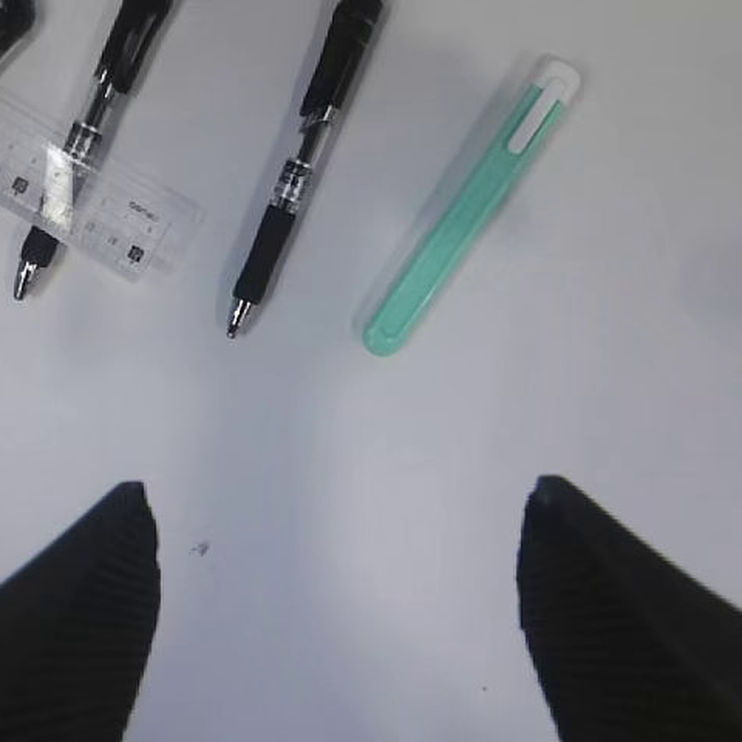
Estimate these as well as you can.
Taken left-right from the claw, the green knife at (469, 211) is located 5.5cm to the right.
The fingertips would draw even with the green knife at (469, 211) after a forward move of 18.0cm.
